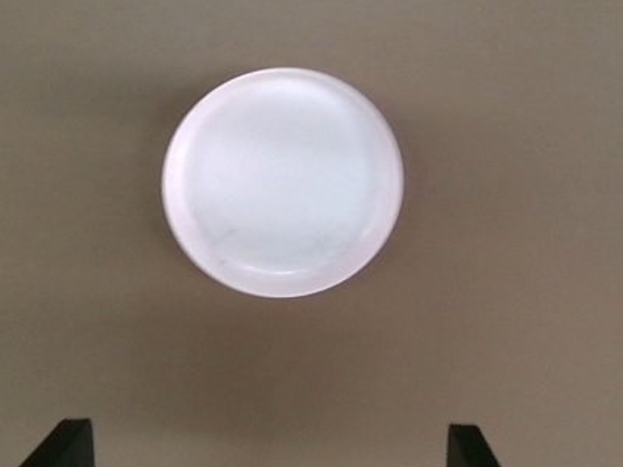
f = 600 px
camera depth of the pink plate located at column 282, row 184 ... 483mm
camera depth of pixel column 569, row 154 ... 496mm
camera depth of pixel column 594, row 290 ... 539mm
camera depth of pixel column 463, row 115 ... 479mm
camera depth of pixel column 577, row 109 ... 484mm
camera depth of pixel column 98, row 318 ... 511mm
